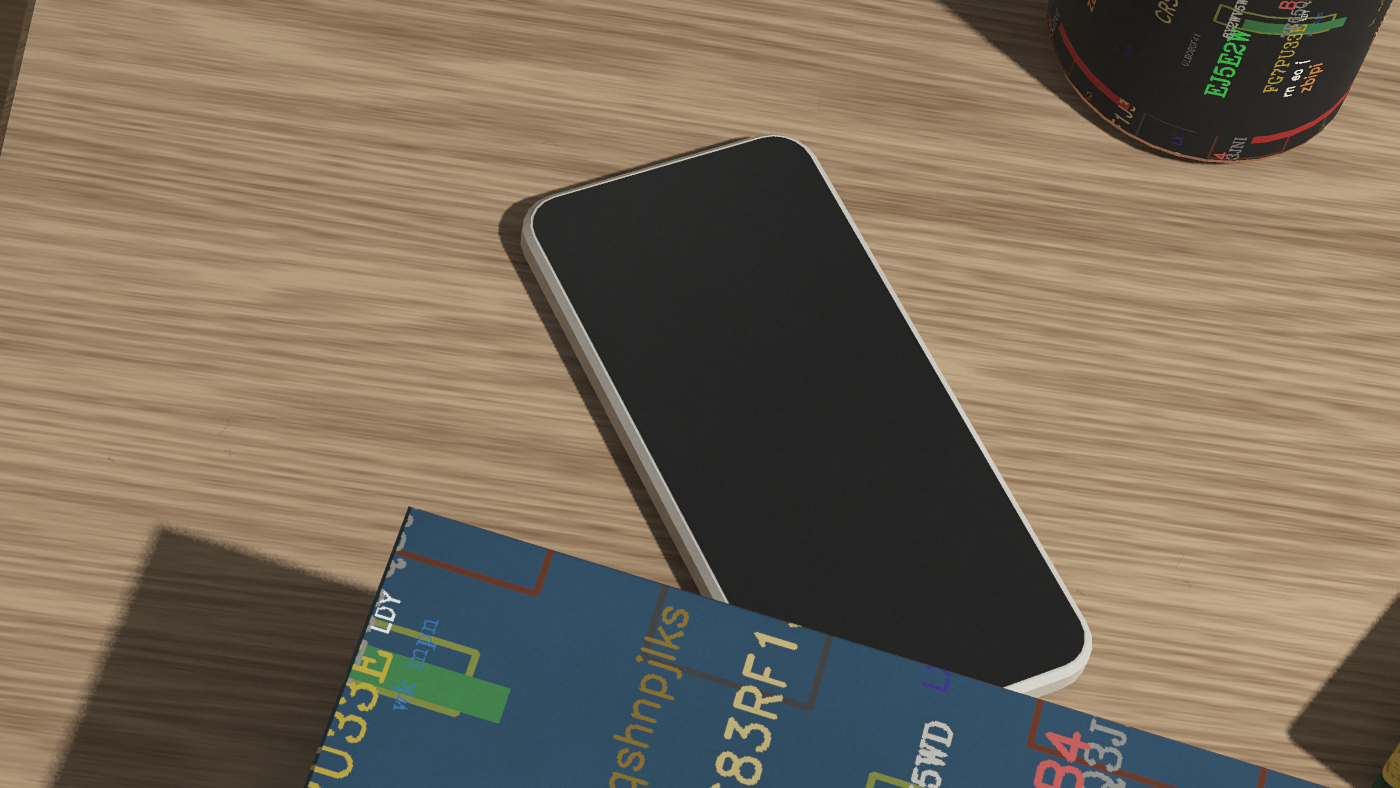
I'm wondering how far pixel (x=877, y=201) is from the phone @ (x=797, y=415). Spell it out.
seven centimetres
depth of pixel (x=18, y=734)
Spell it out.
sixty-nine centimetres
By how much does the camera's distance to pixel (x=877, y=201) exceed its distance to pixel (x=1041, y=755)? Spell it out.
fourteen centimetres
How far apart are pixel (x=795, y=785) and pixel (x=1041, y=755) in real space, point to point? Spell it out.
five centimetres
What's the straight distance from pixel (x=1067, y=679) over to pixel (x=1106, y=279)? Spell it out.
eleven centimetres
From this vantage point, how far off is the phone @ (x=797, y=415)? Spell it out.
seventy-five centimetres
what is distance of pixel (x=795, y=785) to the camera
Spell it out.
sixty-four centimetres
Range to pixel (x=42, y=350)? Spell it out.
seventy-four centimetres
